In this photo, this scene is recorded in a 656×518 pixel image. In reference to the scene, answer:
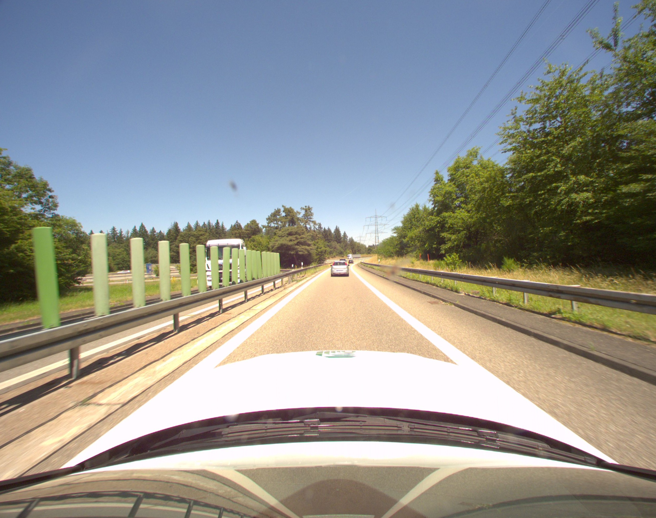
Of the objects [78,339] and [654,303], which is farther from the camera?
[654,303]

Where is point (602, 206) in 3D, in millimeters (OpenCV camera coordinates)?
(11423, -2130, 10377)

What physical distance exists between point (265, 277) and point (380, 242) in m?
54.7

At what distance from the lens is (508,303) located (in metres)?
6.91

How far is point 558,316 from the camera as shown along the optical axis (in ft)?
17.7

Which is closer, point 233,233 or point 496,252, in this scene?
point 496,252

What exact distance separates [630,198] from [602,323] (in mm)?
7463

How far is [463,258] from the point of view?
2320 centimetres

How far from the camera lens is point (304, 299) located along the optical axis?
376 inches

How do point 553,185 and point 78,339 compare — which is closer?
point 78,339

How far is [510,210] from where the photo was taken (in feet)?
55.8

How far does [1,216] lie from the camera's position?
17.7m

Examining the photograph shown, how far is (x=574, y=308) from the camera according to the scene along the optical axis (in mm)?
5269

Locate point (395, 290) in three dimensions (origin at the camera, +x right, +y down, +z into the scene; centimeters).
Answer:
(304, 157, 1182)

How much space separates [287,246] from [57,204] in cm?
2889

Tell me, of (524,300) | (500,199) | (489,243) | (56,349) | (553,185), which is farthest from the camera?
(489,243)

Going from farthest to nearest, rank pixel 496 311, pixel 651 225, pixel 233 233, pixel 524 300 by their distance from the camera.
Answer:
1. pixel 233 233
2. pixel 651 225
3. pixel 524 300
4. pixel 496 311

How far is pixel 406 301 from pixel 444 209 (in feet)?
78.1

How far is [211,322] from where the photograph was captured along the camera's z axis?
6.10 metres

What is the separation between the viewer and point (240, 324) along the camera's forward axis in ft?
18.8

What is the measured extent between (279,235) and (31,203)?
33.4 m

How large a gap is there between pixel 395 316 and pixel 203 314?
5415 mm

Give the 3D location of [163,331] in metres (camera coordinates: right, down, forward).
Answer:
(-3.66, 1.59, 5.31)
